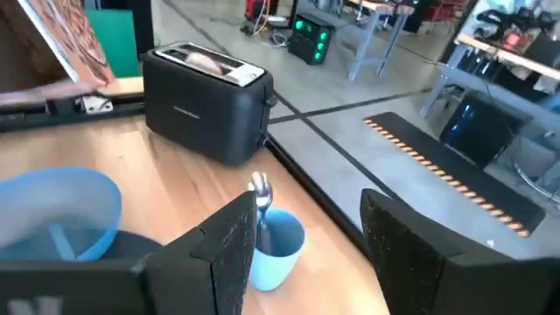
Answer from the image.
gripper advance to level with the cup: 7.0 in
TCP correction for the cup: left 0.7 in, then down 7.4 in
